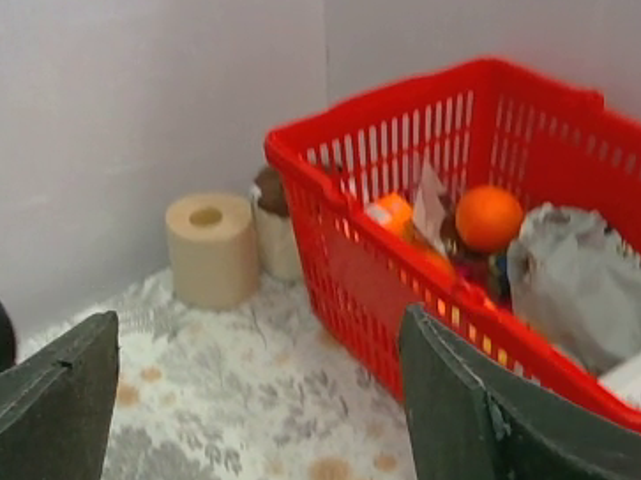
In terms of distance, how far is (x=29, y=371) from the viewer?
10.3 cm

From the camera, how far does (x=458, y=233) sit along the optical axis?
0.83 metres

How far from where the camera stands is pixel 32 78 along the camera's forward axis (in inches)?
28.86

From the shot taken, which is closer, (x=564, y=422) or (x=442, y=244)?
(x=564, y=422)

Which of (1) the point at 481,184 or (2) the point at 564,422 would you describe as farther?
(1) the point at 481,184

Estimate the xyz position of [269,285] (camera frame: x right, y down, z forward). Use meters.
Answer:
(-0.066, 0.057, 0.880)

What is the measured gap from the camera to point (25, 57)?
718 mm

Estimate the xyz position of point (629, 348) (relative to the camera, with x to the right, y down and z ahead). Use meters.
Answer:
(0.270, 0.095, 0.629)

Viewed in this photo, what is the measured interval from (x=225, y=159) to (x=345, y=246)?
37.1 cm

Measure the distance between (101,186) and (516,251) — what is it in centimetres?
49.6

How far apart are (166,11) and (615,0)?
482 millimetres

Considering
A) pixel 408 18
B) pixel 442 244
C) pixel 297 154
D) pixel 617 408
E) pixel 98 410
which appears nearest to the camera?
pixel 98 410

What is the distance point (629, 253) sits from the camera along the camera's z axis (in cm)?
72.3

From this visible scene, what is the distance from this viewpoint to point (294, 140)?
0.71m

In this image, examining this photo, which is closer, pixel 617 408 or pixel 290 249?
pixel 617 408

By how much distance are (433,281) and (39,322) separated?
57.8 cm

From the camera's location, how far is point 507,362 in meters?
0.51

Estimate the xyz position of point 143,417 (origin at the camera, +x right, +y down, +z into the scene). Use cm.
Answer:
(-18.6, 18.6, 71.6)

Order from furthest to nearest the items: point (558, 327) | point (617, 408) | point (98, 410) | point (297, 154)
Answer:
point (297, 154) → point (558, 327) → point (617, 408) → point (98, 410)

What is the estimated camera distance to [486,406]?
0.10 m

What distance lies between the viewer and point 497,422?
92mm

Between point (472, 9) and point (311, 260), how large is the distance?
0.35 metres

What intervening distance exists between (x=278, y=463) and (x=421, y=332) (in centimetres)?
57.6
